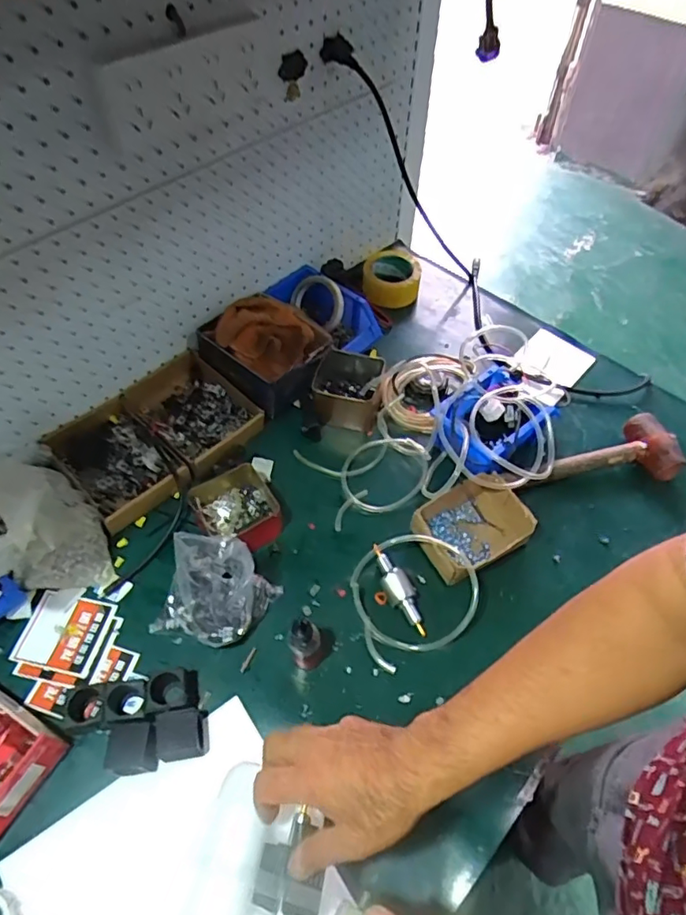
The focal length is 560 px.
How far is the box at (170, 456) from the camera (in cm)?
82.5
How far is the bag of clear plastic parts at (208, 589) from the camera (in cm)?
66.7
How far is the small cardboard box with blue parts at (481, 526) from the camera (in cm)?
74.2
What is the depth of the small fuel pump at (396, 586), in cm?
70.0
